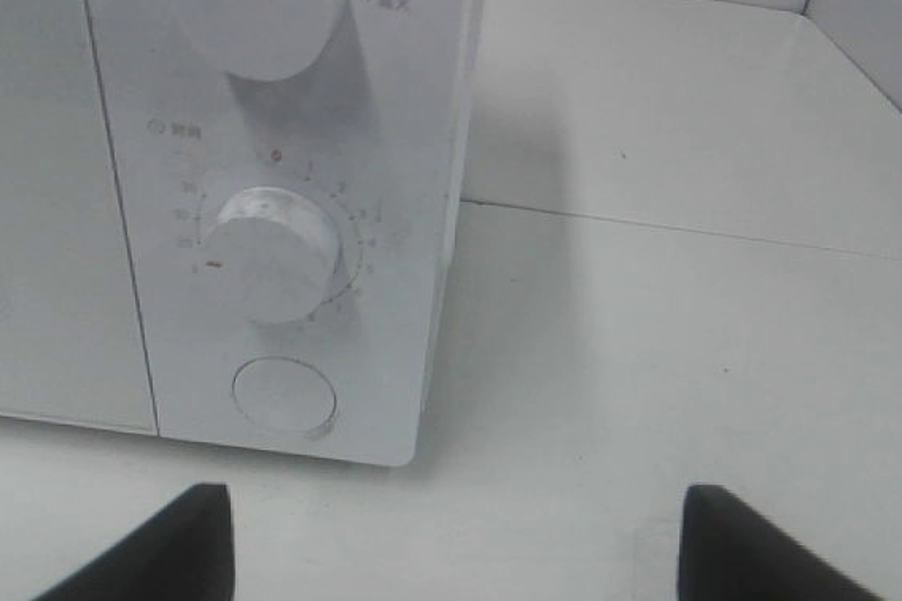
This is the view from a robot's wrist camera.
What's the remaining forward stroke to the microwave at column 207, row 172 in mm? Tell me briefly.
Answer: The microwave at column 207, row 172: 127 mm.
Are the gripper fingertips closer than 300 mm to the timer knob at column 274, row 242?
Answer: yes
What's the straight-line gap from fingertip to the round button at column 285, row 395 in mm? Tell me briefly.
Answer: Roughly 165 mm.
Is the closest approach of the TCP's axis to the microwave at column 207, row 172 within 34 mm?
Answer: no
